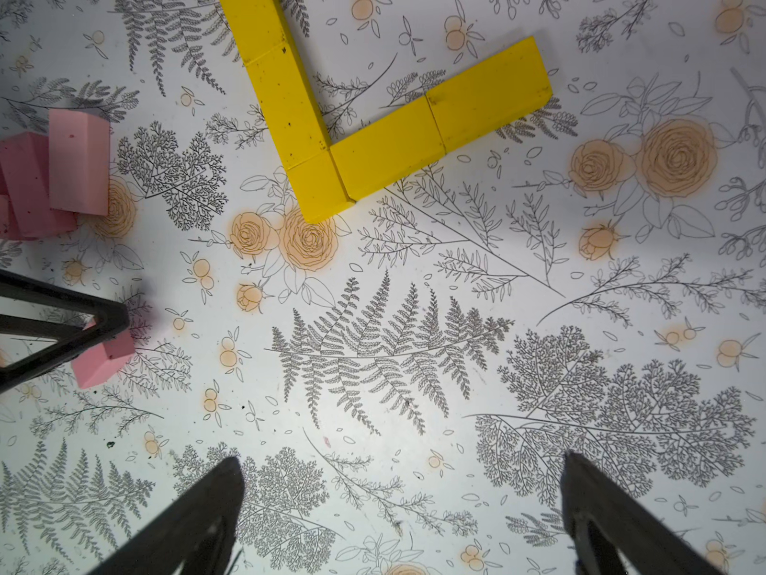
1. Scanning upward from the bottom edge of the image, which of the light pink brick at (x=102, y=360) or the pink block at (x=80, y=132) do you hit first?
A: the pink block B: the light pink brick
B
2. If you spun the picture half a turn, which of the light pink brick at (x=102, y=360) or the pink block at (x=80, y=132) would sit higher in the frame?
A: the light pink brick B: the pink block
A
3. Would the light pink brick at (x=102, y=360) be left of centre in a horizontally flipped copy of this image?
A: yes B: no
B
